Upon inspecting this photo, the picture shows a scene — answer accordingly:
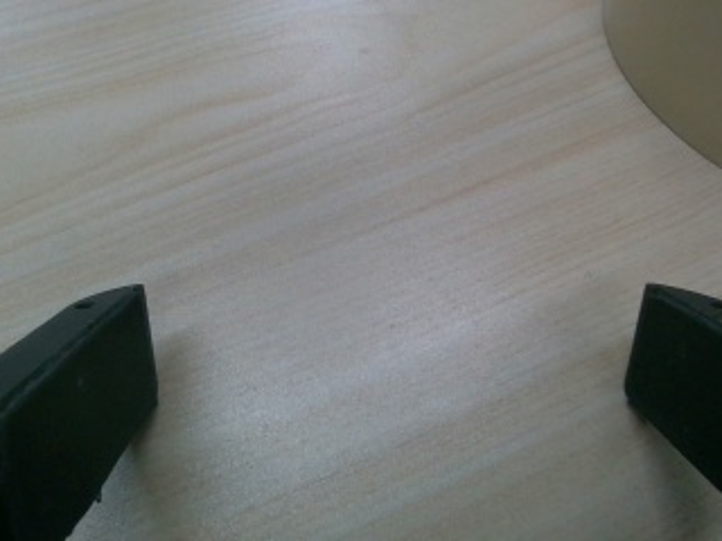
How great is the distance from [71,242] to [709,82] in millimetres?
168

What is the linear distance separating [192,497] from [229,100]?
0.356 ft

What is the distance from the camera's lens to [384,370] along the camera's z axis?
0.375 feet

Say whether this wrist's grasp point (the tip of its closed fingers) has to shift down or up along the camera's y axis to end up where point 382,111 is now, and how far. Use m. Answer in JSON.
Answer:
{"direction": "up", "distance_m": 0.054}

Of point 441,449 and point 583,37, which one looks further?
point 583,37

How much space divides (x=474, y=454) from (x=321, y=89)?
10.9 cm

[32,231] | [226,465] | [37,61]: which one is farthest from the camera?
[37,61]

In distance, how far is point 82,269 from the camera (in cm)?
12.4

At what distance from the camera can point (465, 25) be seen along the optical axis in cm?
15.7

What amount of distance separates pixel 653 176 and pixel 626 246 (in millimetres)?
24

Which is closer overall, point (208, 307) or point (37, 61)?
point (208, 307)

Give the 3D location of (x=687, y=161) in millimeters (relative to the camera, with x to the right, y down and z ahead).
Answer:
(88, -30, 135)

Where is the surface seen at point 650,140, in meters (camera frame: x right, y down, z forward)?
(0.080, -0.036, 0.139)

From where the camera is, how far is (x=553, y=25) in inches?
6.18

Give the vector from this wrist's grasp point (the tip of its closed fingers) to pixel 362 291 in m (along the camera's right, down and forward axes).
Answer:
(-0.005, -0.002, 0.008)

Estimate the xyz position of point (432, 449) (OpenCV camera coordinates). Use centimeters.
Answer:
(1.5, 3.9, 10.8)

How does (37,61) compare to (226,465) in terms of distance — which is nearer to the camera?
(226,465)

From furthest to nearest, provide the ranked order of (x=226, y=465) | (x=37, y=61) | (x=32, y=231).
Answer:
(x=37, y=61), (x=32, y=231), (x=226, y=465)

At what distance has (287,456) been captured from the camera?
0.107 metres

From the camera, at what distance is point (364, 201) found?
0.132m

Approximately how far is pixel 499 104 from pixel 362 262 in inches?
2.54

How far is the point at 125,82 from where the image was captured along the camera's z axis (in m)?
0.148

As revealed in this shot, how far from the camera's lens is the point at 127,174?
135 millimetres

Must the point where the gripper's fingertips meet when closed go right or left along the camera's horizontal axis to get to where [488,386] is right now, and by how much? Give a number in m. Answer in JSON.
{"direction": "right", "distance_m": 0.024}

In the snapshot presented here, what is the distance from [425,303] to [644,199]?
6.5 centimetres

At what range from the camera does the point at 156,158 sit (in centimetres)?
13.7

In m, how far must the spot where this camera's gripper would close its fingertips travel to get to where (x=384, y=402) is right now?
0.023
